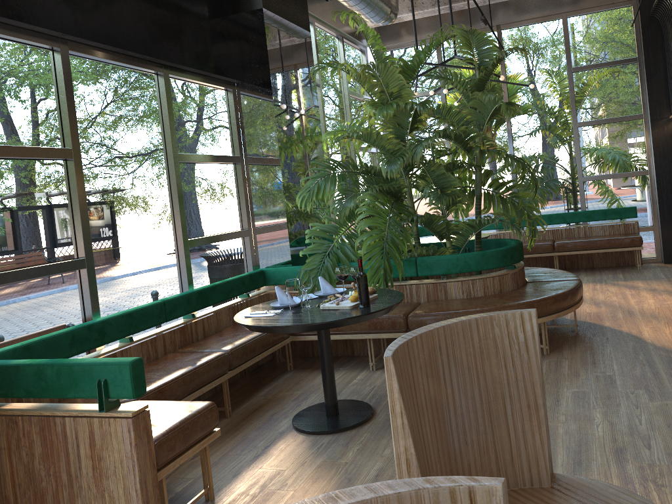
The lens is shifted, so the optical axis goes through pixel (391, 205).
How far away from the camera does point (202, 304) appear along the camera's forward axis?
4.55 meters

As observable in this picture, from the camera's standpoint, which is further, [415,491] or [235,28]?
[235,28]

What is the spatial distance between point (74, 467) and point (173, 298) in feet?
5.85

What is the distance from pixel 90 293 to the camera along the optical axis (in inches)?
146

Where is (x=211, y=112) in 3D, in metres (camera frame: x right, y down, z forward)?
(-1.63, -0.84, 5.26)

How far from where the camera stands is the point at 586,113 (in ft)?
28.4

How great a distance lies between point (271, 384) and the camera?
4667 mm

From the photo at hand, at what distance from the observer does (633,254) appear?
8387 mm

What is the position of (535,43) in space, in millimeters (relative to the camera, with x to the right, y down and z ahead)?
(2168, -2446, 8811)

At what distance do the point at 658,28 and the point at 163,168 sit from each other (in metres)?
6.87

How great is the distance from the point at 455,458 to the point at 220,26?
4.83m

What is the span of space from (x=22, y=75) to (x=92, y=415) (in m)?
2.15

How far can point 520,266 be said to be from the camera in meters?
5.29

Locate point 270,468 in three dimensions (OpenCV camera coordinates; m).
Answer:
(-0.66, 1.44, 3.19)

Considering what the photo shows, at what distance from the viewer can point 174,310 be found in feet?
13.9

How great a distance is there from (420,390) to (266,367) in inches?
166

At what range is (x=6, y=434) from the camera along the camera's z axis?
8.67 feet

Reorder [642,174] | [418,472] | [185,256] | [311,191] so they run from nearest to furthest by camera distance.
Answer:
[418,472]
[185,256]
[311,191]
[642,174]

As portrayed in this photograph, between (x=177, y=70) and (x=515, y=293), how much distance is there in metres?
3.35

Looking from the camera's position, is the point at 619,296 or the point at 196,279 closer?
the point at 196,279

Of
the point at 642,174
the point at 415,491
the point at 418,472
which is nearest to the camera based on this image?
the point at 415,491

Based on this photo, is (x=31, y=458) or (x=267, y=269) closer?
(x=31, y=458)

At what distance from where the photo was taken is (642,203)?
8483 millimetres
